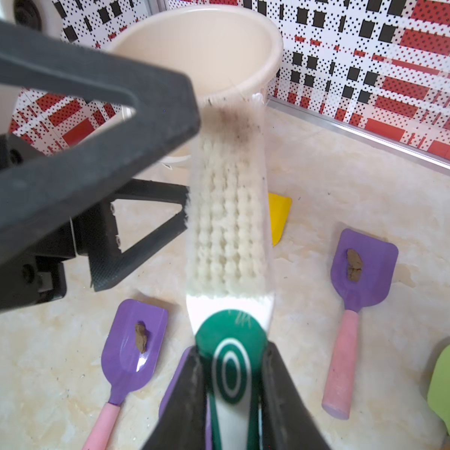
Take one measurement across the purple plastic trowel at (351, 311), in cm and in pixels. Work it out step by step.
True size ≈ 20.0 cm
Edges: (326, 410), (371, 237)
Size in pixels = √((371 - 326)² + (410 - 237)²) = 179 px
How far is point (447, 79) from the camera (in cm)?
38.0
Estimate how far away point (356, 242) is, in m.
0.34
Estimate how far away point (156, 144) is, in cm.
6.3
